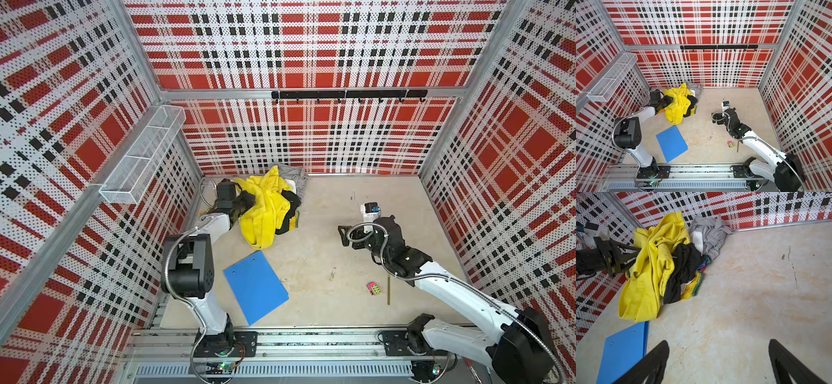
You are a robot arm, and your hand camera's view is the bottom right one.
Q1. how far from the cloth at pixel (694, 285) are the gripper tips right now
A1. 29.6 centimeters

